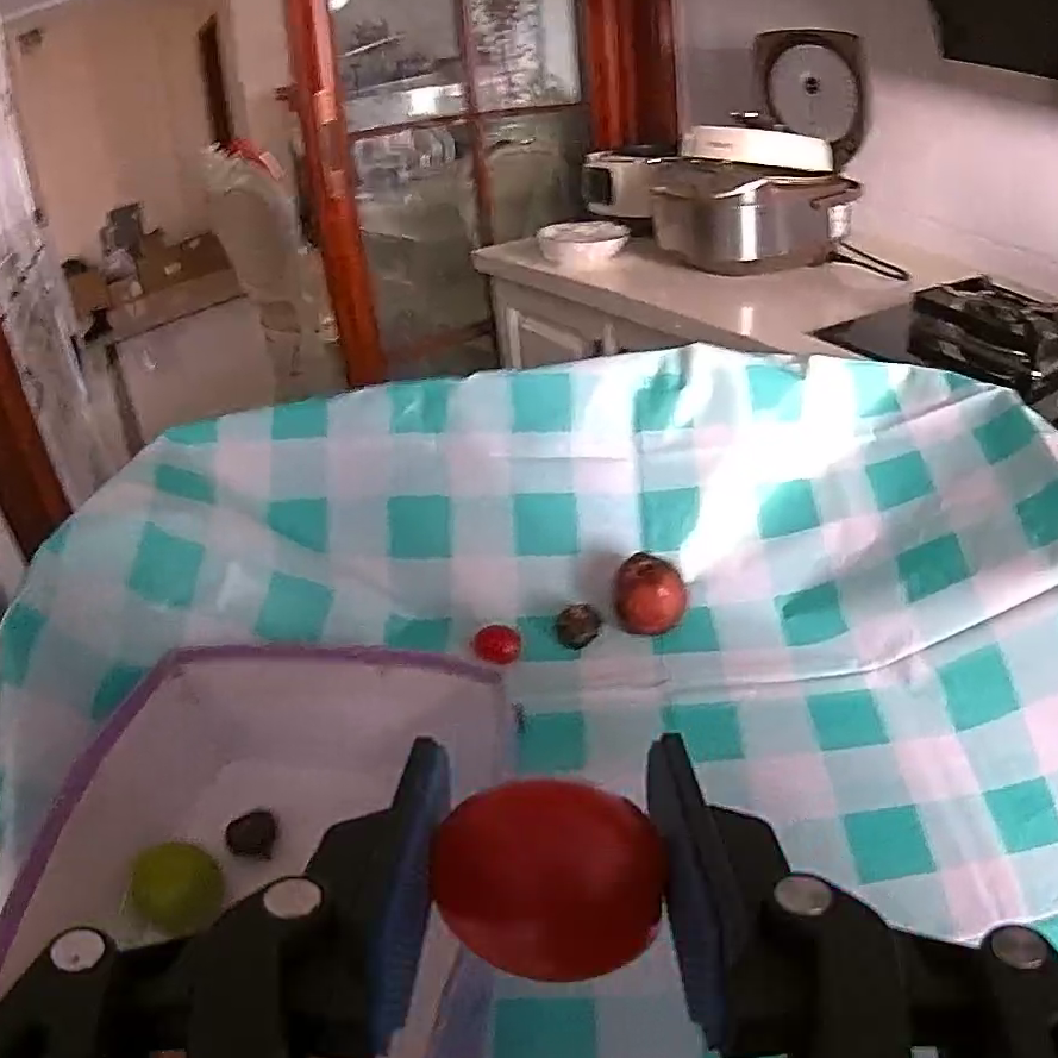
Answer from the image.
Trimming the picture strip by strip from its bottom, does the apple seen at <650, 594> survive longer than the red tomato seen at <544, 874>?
yes
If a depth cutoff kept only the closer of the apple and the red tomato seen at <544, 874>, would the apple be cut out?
yes
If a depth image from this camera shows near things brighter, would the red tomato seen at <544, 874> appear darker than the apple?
no
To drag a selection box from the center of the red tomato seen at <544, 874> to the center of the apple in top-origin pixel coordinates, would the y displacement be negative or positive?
negative
